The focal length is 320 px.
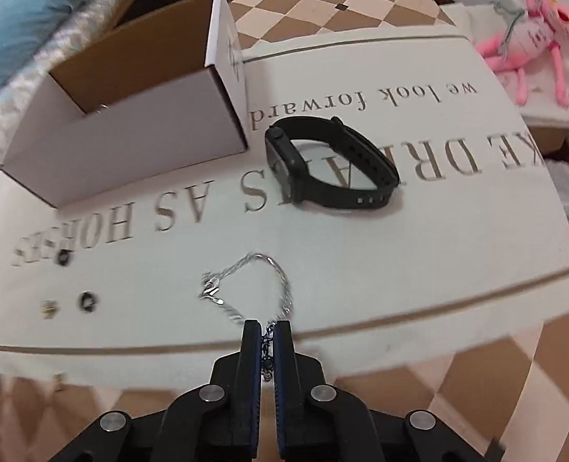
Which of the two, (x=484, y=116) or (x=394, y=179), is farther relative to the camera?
(x=484, y=116)

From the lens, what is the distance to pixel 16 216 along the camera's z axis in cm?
23.8

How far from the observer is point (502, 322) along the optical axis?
135 mm

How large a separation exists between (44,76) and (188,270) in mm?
240

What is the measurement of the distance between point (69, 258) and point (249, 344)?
180mm

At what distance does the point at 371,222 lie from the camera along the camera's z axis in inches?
6.76

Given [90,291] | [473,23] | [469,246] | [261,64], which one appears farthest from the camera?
[473,23]

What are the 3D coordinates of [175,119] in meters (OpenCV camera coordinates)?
(-0.062, -0.066, 0.172)

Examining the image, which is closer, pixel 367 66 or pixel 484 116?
pixel 484 116

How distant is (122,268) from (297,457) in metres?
0.17

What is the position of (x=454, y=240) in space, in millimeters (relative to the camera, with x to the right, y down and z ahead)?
(94, 4, 159)

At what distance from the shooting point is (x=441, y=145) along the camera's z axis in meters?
0.18

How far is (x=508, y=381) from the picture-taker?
122mm

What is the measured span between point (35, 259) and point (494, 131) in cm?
36.9

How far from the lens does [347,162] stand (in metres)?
0.19

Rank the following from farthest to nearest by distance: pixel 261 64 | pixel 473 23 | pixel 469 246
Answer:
pixel 473 23 > pixel 261 64 > pixel 469 246

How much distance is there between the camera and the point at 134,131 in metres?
0.17

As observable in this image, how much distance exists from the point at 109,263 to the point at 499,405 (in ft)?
0.82

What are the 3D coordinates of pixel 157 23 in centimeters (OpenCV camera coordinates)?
(-10.2, -17.5, 21.0)

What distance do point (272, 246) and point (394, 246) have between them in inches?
2.61

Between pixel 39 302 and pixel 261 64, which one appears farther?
pixel 261 64

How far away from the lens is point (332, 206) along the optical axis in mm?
170

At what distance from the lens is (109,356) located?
0.16 meters
